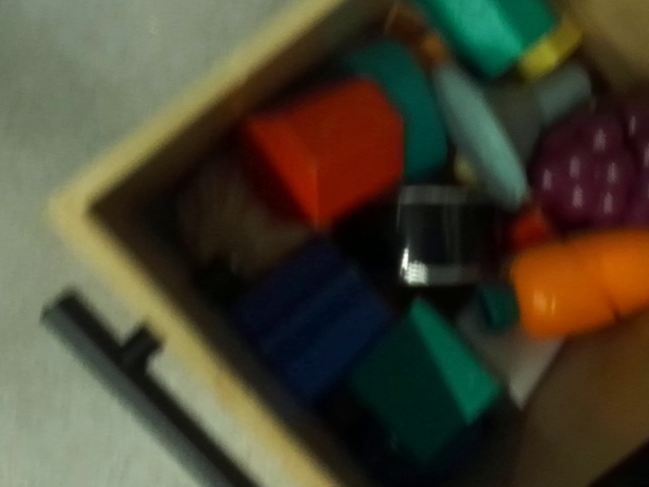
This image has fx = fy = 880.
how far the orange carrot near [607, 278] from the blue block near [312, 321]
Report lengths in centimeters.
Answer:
around 10.4 centimeters
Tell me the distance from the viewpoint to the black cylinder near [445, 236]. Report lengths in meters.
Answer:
around 0.311 meters
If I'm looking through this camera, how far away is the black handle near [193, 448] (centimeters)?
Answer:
around 28.6 centimeters
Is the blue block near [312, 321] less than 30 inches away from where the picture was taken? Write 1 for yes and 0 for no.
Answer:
1
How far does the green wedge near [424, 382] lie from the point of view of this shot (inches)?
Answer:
around 11.5 inches
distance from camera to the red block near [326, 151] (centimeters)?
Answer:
around 28.0 centimeters
